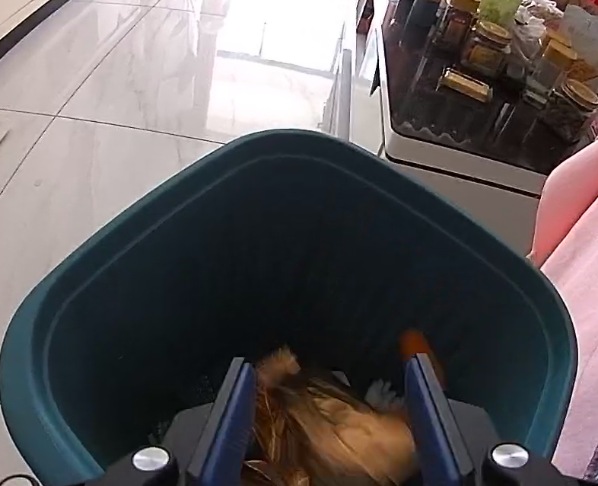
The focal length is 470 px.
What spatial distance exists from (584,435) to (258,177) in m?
0.18

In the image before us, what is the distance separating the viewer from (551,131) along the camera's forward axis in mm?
805

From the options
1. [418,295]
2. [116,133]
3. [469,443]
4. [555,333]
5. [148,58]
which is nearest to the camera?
[469,443]

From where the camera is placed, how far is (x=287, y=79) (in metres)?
1.49

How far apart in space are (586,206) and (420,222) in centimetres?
25.5

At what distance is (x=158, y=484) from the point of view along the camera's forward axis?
0.233ft

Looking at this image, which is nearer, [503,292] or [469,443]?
[469,443]

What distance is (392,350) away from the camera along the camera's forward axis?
0.26 metres

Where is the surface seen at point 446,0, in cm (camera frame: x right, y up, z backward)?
(30.1, 51.1, -85.7)

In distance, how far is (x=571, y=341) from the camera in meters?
0.17

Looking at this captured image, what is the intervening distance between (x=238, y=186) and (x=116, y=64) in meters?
1.41

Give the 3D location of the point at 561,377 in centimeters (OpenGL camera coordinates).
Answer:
(10.5, -5.4, -16.1)

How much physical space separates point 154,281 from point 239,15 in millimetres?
1810

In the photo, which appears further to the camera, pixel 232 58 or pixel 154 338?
pixel 232 58

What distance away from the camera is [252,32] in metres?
1.67

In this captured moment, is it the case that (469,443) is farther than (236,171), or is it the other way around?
(236,171)

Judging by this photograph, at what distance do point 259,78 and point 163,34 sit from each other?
17.15 inches

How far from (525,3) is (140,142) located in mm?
1098

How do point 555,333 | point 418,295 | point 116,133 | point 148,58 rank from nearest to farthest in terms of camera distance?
point 555,333 → point 418,295 → point 116,133 → point 148,58

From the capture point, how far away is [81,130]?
1.15 m

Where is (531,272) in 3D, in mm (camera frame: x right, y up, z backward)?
(104, -13, -193)

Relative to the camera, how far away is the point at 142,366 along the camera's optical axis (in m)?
0.23

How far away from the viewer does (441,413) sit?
8.8cm
